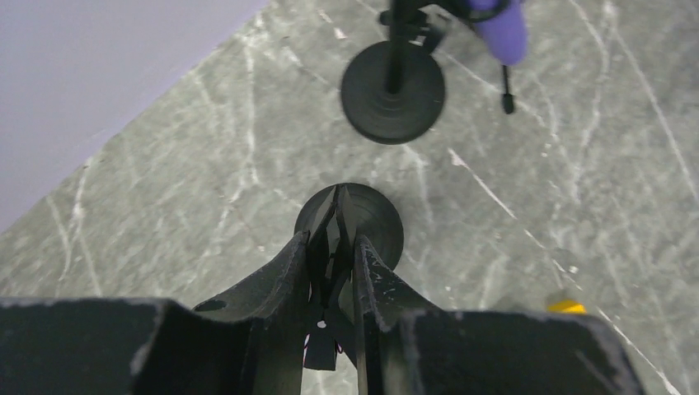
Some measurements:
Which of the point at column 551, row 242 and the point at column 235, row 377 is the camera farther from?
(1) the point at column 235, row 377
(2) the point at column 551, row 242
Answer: 2
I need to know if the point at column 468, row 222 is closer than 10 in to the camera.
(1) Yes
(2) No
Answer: 2
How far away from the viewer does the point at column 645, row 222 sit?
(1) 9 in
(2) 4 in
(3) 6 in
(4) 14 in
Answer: 4
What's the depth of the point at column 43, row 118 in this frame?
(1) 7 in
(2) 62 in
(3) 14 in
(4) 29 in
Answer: 3
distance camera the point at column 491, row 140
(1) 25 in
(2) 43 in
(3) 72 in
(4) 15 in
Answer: 4
